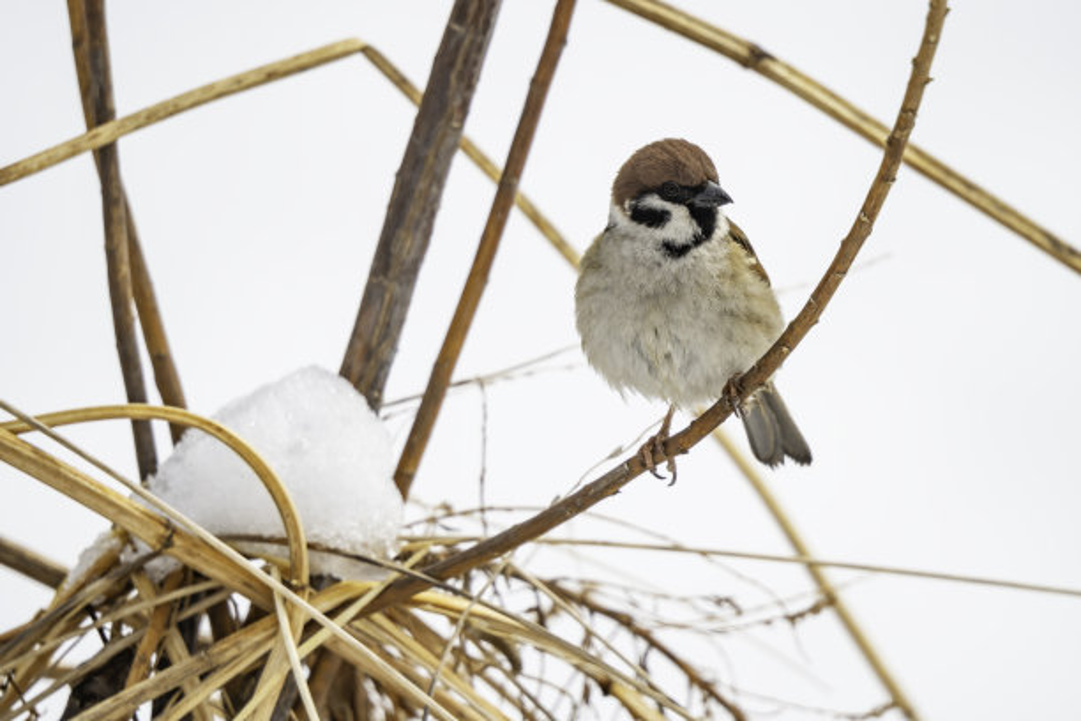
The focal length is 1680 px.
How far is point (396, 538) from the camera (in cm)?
52.3
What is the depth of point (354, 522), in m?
0.510
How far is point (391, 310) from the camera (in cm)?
54.2
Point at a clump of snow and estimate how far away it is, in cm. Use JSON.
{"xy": [304, 463], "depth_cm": 52.2}
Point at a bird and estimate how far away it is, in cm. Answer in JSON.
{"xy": [680, 301], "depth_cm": 59.6}
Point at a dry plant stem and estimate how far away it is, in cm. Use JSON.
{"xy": [822, 578], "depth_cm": 57.9}
